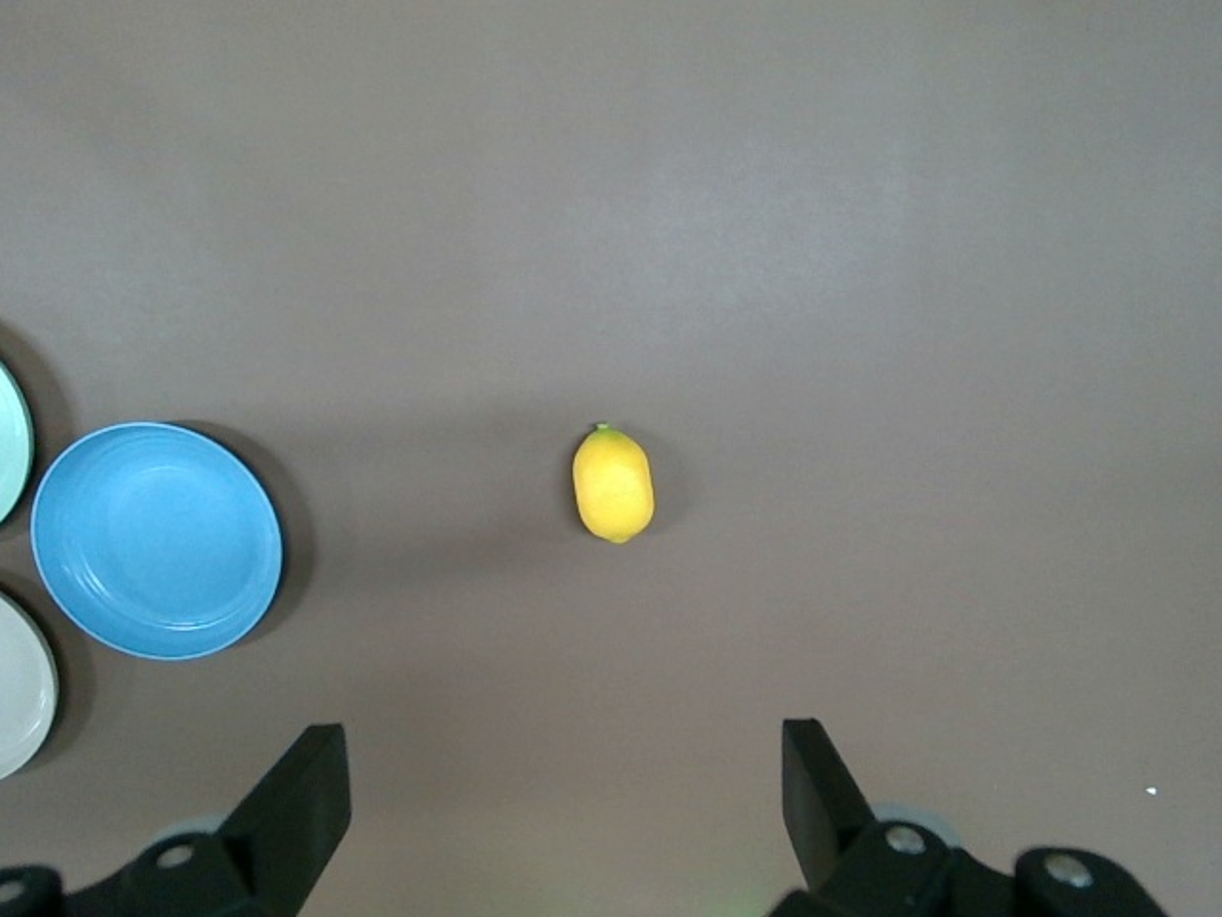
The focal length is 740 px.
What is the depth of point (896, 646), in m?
0.63
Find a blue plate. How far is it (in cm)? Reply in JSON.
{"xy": [159, 549], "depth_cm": 61.1}
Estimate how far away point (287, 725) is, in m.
0.65
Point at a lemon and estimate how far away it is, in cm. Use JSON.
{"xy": [613, 486], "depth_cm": 55.0}
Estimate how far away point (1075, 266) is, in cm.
57.3
